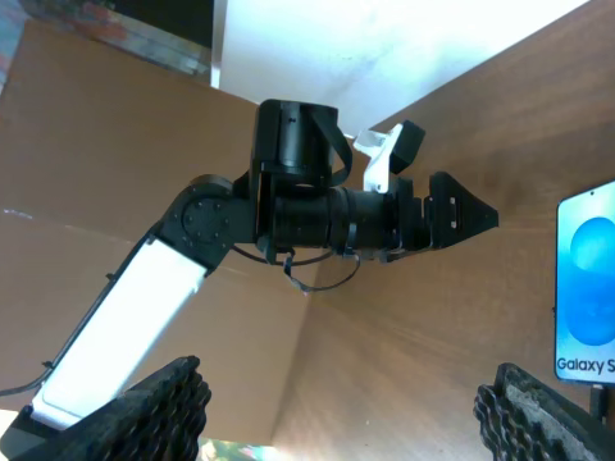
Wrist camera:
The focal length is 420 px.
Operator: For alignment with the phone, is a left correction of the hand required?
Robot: No
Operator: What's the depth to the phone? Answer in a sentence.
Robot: I'd estimate 31.2 cm.
